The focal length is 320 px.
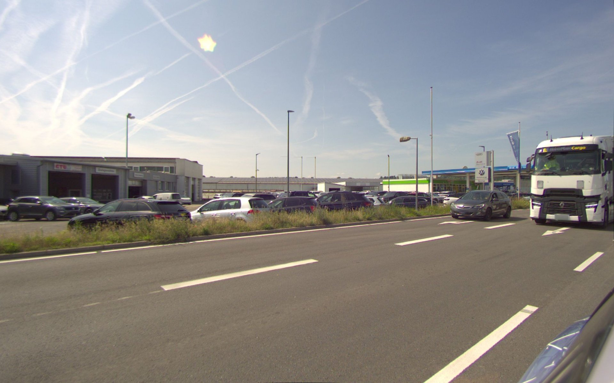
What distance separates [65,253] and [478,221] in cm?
1498

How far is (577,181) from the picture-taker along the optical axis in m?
13.1

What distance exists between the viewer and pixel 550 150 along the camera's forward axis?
14044 mm

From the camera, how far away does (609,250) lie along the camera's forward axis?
8018 mm

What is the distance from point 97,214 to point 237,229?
5.23 m

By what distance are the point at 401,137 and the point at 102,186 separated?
3301cm

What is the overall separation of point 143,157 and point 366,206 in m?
50.4

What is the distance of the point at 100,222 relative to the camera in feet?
25.4

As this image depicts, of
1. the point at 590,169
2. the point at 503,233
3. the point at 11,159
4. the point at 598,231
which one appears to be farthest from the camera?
the point at 11,159

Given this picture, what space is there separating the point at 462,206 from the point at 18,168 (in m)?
32.4

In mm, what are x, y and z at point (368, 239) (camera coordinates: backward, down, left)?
(-9074, 1436, -1876)

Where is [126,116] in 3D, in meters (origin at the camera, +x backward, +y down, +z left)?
(-34.85, -7.61, 19.32)

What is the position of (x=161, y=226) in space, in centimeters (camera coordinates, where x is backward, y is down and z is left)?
(-865, 102, 384)

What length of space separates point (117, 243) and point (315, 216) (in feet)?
22.4

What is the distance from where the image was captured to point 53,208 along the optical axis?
1974 cm

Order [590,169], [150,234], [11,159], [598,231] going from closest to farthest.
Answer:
[150,234]
[598,231]
[590,169]
[11,159]

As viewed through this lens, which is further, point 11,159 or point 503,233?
point 11,159

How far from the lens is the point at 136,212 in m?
8.78

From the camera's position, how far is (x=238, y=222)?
9.97m

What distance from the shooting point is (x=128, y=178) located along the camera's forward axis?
35.9m

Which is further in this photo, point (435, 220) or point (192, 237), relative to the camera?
point (435, 220)

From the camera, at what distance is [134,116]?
36.2 metres

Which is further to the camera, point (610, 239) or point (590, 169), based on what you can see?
point (590, 169)
